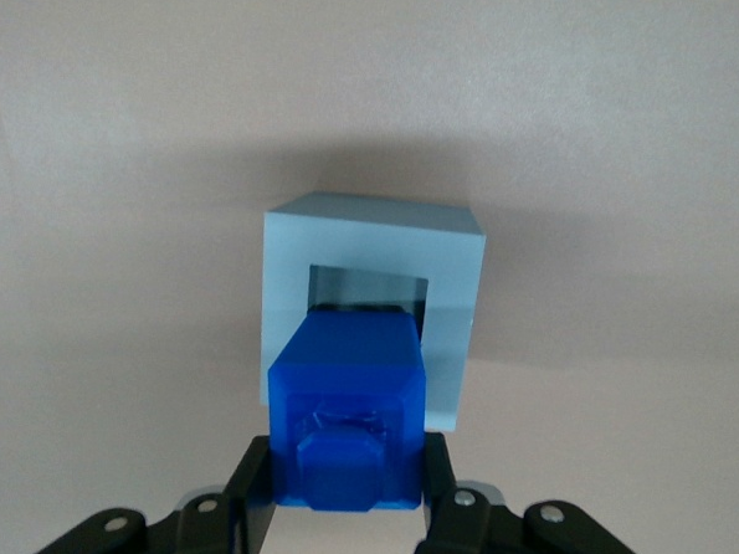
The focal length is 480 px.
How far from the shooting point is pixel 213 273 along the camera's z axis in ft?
0.962

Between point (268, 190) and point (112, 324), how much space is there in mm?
139

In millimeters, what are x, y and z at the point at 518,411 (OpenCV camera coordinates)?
(93, 84, 295)

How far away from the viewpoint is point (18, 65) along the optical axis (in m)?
0.273

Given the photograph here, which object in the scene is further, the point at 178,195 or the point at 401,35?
the point at 178,195

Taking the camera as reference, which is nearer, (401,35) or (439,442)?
(439,442)

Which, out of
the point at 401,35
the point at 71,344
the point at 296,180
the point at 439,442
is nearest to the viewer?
the point at 439,442

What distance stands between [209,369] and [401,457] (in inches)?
8.16

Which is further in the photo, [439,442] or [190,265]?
[190,265]

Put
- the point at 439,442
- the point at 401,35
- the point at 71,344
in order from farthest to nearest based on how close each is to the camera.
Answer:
the point at 71,344
the point at 401,35
the point at 439,442

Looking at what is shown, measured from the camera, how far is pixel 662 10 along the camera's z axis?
0.757 feet

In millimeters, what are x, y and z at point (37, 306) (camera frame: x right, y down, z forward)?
(-214, 19, 312)

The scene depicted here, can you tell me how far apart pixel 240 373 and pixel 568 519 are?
0.248m

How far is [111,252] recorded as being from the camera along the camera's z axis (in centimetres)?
29.7

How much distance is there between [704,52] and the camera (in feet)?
0.766

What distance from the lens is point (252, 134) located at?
26.9 cm

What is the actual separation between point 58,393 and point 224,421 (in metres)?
0.116

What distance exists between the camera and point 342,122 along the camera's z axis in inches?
10.30

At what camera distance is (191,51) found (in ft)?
0.856

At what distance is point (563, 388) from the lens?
0.288m

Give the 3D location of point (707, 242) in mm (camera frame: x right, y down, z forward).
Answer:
(186, -19, 257)

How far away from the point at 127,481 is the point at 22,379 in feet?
0.327

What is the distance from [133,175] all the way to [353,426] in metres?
0.225
